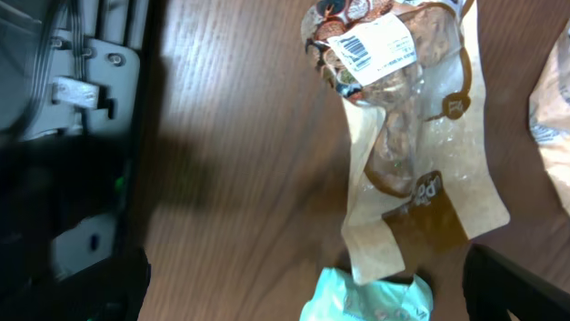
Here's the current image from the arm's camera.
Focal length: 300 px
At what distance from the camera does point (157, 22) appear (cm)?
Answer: Approximately 22.2 centimetres
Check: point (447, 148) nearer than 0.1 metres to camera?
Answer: Nope
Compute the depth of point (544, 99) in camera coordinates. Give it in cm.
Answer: Approximately 22.4 centimetres
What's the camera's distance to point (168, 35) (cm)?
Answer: Approximately 22.4 centimetres
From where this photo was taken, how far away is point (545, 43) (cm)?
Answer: Approximately 23.2 centimetres
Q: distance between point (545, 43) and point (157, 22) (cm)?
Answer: Approximately 30.5 centimetres
